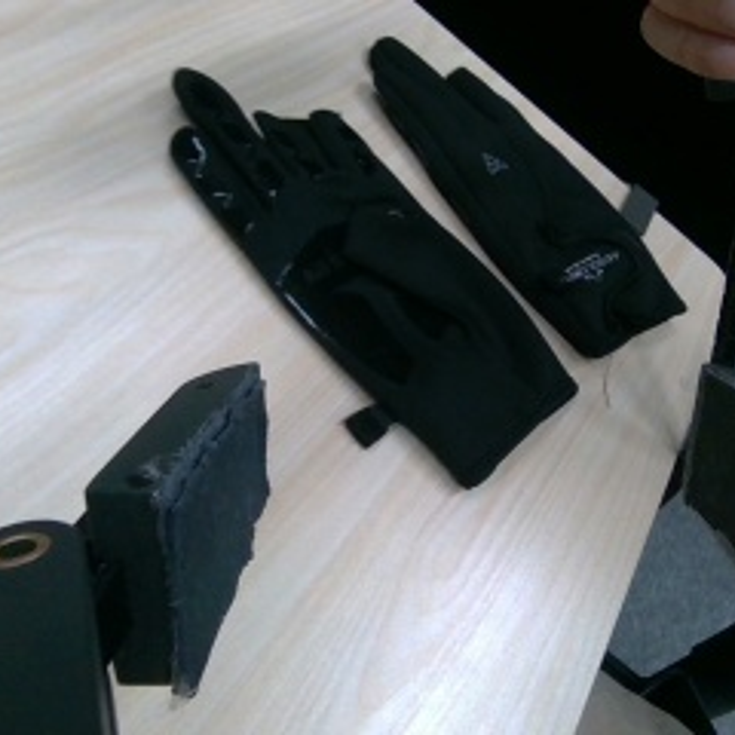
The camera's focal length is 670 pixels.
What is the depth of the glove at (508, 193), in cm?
36.5
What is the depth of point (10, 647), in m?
0.049
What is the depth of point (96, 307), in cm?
23.2
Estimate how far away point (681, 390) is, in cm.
35.0
